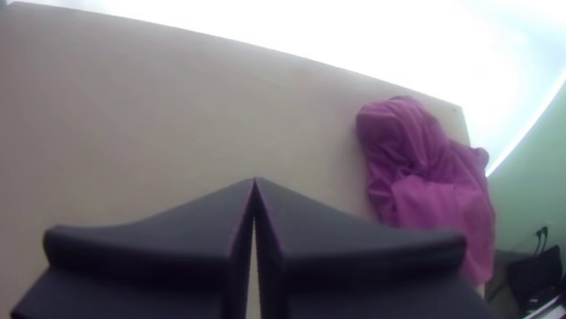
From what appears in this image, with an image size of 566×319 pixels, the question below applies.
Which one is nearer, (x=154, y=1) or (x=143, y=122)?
(x=143, y=122)

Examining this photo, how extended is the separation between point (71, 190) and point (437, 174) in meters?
0.458

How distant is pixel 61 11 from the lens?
523 mm

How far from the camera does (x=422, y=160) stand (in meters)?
0.357

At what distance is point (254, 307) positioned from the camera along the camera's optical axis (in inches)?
10.42

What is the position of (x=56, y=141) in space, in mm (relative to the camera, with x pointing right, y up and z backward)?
(-308, 11, -331)

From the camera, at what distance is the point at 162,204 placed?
316mm

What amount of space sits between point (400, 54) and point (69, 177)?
634 mm

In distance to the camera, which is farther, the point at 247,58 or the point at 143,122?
the point at 247,58

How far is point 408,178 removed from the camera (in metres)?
0.347

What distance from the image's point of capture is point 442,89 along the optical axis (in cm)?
61.3

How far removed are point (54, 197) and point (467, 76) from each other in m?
0.777

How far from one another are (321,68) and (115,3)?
607 millimetres

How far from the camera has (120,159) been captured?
1.107 feet

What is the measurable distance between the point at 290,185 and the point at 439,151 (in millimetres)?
203

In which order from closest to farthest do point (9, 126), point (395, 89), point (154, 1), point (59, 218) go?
point (59, 218) < point (9, 126) < point (395, 89) < point (154, 1)

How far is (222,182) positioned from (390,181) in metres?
0.199

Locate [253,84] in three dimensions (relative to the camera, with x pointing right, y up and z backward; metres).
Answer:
(-0.045, 0.114, -0.448)

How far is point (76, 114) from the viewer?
0.362 m

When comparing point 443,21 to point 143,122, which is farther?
point 443,21

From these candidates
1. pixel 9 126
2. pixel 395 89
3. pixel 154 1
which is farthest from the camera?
pixel 154 1

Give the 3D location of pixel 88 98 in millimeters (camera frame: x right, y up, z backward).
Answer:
(-295, 83, -384)

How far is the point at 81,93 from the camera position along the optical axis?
0.387m
